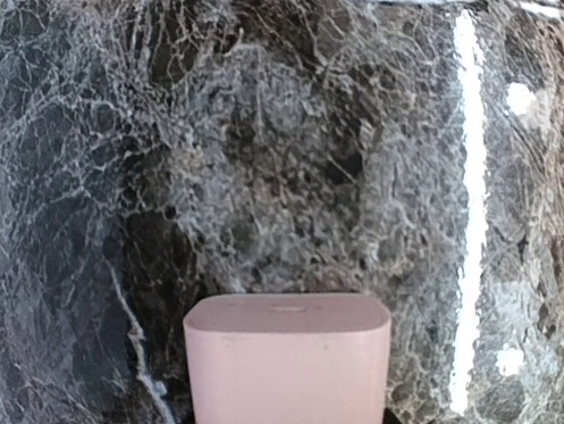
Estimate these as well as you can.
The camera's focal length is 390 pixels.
distance camera the point at (170, 152)
(in millimeters) -> about 98 mm
Could you estimate how far the point at (493, 190) is from the camera in millimeters? -> about 92 mm
how far away is the point at (124, 273) from the camera in this shot
(in millimeters) -> about 100 mm
What's the depth to the point at (135, 359) in millimeters? -> about 101 mm
Calculate the distance from the point at (83, 221) to the point at (170, 152). (in millimeters) -> about 33 mm
